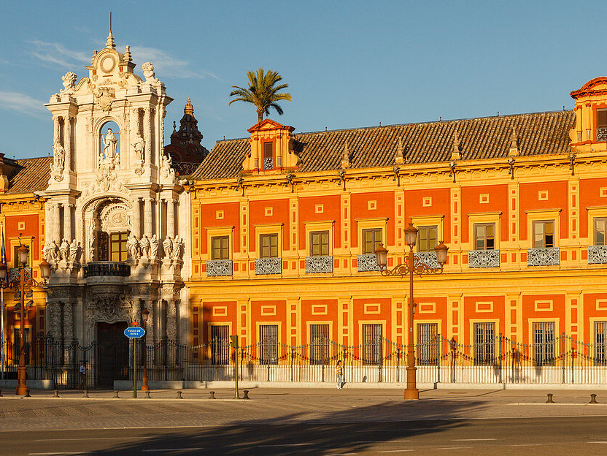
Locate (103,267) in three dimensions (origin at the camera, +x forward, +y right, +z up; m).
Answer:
(48.78, -9.64, -1.88)

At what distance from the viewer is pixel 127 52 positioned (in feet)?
166

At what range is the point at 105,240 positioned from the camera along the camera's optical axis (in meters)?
51.1

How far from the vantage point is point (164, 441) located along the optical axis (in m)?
22.6

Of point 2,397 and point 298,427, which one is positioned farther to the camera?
point 2,397

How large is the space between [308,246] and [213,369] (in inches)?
290

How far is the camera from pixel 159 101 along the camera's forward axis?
49678mm

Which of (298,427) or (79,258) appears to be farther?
(79,258)

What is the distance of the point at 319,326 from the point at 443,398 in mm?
12416

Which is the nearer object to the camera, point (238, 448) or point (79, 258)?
point (238, 448)

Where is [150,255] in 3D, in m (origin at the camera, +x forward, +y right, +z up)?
(48.33, -7.27, -1.30)

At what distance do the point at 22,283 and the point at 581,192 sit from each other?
2323 centimetres

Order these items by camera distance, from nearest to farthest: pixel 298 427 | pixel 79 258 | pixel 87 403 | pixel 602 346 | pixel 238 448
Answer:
pixel 238 448 < pixel 298 427 < pixel 87 403 < pixel 602 346 < pixel 79 258

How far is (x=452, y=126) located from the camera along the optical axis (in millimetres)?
48025

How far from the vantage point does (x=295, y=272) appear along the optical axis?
47700mm

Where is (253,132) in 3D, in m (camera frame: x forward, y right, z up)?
(49.60, -2.43, 4.64)

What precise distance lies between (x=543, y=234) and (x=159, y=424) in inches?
887

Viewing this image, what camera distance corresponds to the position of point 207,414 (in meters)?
30.0

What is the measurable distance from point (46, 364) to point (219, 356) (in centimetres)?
903

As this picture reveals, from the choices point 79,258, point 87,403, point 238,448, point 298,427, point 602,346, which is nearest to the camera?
point 238,448

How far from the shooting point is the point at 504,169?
44.3 m

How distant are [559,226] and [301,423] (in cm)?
2048

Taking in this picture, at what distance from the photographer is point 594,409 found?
30.3 metres
